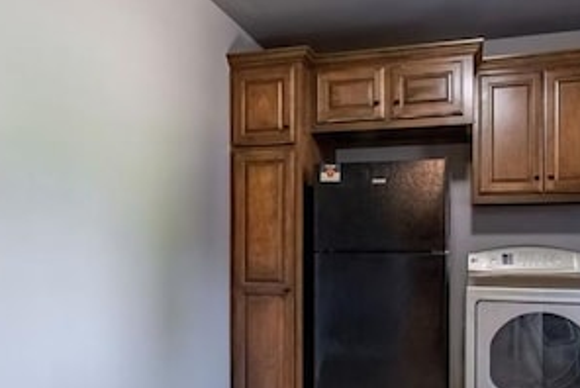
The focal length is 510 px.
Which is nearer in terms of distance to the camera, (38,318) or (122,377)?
(38,318)

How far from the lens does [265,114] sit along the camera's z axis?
297 centimetres

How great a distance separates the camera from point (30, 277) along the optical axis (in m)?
1.67

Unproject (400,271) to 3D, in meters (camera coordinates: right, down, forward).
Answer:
(0.60, 0.42, 2.66)

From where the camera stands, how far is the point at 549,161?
9.16ft

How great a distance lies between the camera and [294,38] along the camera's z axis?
10.9ft

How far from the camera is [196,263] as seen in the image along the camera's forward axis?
8.54ft

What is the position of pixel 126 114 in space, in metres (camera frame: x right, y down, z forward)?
(-0.65, -0.31, 2.15)

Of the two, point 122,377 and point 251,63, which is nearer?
point 122,377

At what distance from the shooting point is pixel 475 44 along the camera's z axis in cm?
277

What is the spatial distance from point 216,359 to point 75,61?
1.64 metres

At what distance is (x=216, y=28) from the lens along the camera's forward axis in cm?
289

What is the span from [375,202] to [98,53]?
149 centimetres

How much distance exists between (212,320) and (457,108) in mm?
1759

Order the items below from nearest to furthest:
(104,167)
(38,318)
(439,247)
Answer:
(38,318)
(104,167)
(439,247)

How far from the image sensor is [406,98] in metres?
2.88

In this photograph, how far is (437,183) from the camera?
104 inches

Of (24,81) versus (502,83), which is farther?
(502,83)

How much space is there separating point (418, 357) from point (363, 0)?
188 centimetres

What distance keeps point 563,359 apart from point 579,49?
1659mm

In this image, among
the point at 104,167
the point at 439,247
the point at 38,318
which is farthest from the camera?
the point at 439,247

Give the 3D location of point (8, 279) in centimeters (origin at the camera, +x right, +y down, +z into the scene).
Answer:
(-85, 27, 160)

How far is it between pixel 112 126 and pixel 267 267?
1198 mm
